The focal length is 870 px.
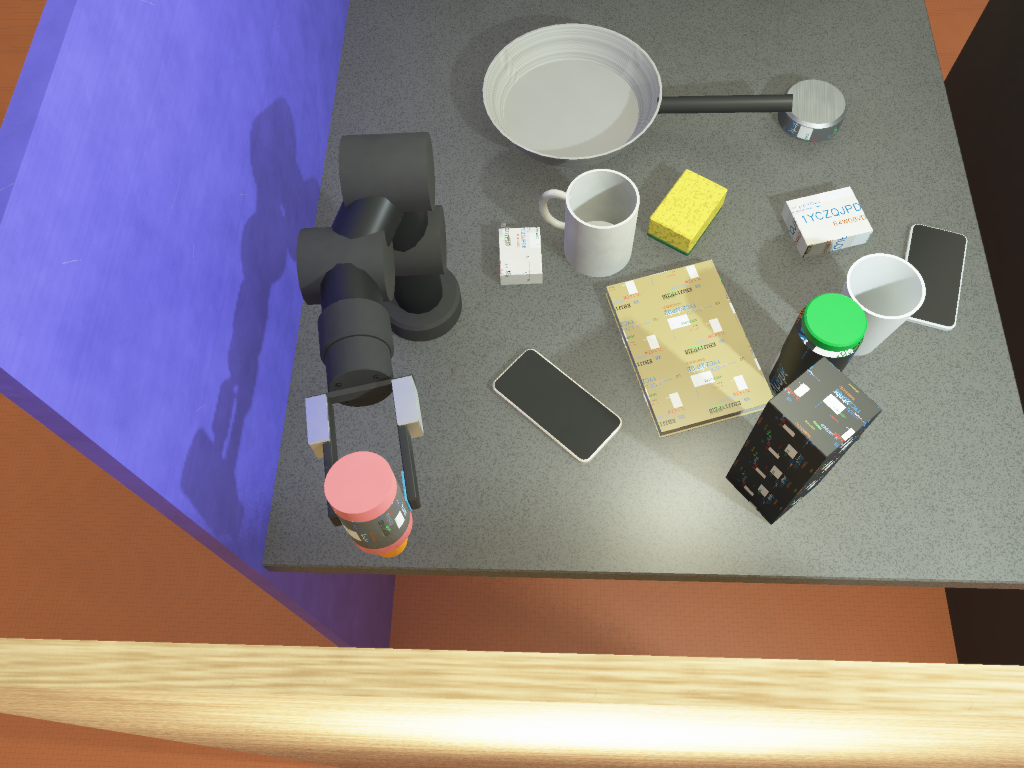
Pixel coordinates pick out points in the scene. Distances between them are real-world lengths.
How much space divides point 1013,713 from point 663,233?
800 mm

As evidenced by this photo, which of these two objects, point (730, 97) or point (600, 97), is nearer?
point (730, 97)

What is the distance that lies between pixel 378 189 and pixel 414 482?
0.288 m

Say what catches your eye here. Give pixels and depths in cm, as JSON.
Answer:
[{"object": "box", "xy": [520, 256], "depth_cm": 108.3}, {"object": "bottle", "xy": [369, 503], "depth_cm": 64.8}]

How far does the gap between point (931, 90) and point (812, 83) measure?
7.04 inches

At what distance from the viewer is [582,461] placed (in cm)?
98.3

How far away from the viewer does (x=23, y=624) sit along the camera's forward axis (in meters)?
1.774

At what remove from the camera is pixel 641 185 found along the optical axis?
1153 mm

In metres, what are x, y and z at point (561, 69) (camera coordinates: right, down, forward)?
(0.070, -0.446, 1.240)

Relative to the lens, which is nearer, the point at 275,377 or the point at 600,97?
the point at 275,377

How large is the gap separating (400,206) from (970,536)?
2.274 feet

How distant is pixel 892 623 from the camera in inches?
67.69

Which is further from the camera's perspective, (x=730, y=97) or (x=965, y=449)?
(x=730, y=97)

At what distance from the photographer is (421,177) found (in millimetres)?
812

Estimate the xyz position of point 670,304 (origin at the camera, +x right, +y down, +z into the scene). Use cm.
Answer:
(19.1, -9.6, 105.3)

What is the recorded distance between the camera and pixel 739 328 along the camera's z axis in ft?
3.398

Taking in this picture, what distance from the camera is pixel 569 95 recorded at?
1.219 m

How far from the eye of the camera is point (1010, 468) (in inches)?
38.18
